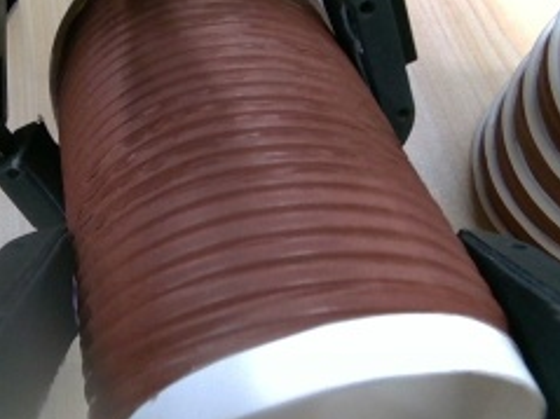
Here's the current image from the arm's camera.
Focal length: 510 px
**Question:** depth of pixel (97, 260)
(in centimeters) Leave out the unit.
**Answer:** 7.1

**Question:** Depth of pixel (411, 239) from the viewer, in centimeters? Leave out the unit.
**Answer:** 7.0

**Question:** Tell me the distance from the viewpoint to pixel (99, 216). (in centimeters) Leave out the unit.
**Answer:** 7.4

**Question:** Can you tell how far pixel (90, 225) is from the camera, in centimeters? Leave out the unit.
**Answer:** 7.5

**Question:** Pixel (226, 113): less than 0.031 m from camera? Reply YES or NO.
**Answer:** NO.

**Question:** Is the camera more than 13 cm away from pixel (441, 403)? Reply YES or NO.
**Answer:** NO.

